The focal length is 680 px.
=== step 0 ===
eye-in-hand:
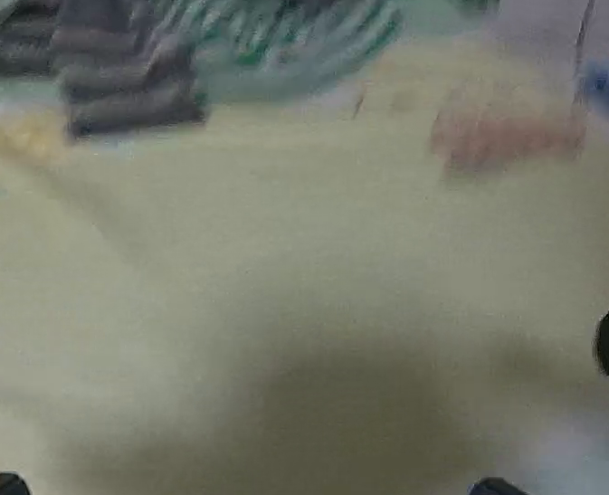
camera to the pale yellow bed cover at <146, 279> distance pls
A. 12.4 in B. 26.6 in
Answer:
A.
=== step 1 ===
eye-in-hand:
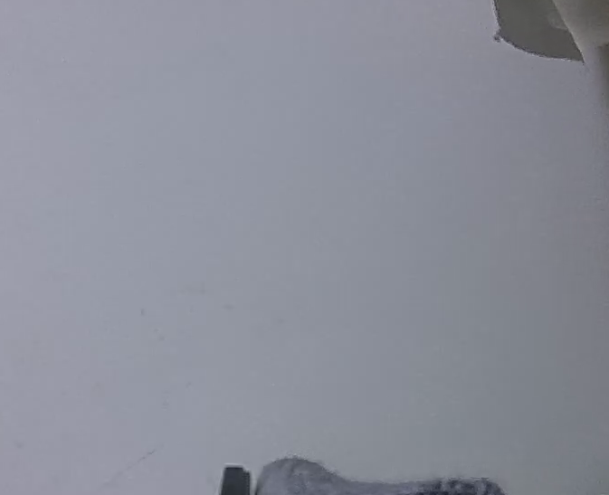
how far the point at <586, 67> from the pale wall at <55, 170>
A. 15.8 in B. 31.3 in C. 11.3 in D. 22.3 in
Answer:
D.
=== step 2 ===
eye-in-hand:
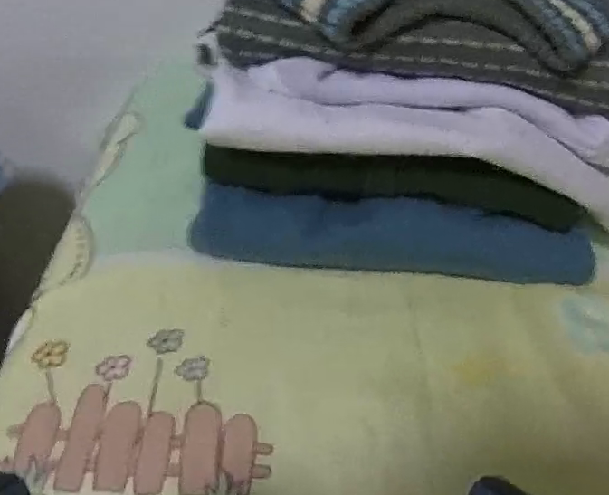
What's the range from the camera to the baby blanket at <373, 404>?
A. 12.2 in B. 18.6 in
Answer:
A.
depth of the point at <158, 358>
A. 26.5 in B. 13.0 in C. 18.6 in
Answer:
B.
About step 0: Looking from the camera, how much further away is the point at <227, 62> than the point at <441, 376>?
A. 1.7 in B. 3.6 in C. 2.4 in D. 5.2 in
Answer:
D.
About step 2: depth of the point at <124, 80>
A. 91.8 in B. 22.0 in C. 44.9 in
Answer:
B.
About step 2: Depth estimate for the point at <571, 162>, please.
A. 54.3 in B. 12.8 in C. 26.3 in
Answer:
B.
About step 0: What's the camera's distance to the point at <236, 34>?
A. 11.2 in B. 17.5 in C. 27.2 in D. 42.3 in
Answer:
B.
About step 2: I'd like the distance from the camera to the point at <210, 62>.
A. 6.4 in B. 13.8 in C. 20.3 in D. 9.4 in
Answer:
B.
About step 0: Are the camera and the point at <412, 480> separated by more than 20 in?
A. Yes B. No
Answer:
B.
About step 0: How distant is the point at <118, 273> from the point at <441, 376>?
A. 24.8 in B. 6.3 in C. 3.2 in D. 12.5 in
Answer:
B.
